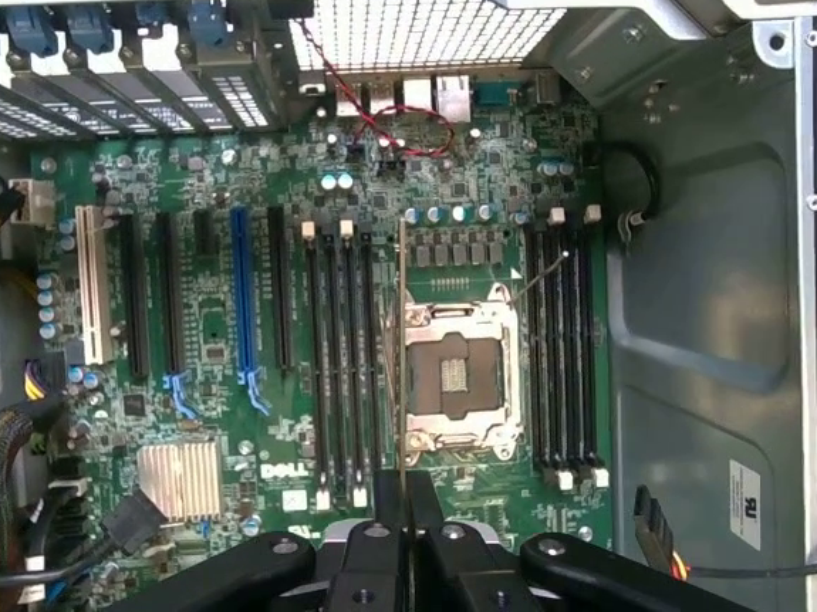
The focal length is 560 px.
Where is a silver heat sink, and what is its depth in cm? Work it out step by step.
Position in the image: (179, 479)
Opposite edges: (138, 484), (218, 477)
Apparent span = √((218 − 138)² + (484 − 477)²) = 80 px
Physical span ≈ 4.6 cm
Depth = focal length × physical span ÷ apparent span = 560 × 4.6 ÷ 80 = 32.2 cm
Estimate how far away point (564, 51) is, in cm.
25.4
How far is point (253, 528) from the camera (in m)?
0.32
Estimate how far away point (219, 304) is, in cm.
31.9
